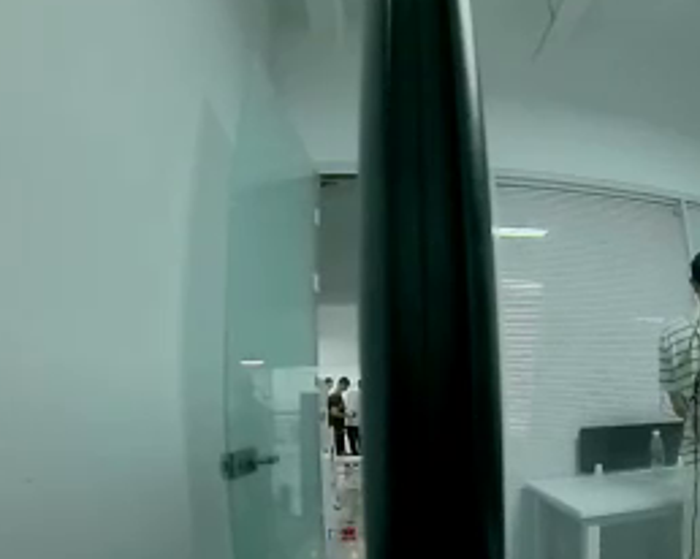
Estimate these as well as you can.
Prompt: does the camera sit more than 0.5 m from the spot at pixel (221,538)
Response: Yes.

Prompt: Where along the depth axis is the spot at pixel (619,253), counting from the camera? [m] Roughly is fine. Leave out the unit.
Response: 1.7

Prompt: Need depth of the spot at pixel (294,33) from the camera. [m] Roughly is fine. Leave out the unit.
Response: 2.1

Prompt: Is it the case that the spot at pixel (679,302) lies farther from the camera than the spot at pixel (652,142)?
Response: No.

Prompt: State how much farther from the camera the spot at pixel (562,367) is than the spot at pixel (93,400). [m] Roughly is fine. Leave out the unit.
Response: 0.9

